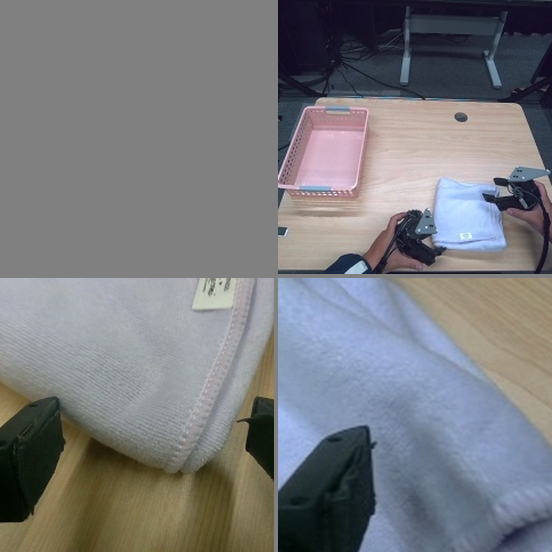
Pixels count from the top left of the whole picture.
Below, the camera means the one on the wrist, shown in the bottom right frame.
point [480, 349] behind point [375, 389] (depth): 2.1 inches
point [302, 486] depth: 2.9 inches
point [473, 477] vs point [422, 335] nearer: Point [473, 477]
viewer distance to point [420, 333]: 7.4 inches
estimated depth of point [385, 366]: 5.0 inches
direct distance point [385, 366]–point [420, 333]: 2.6 inches
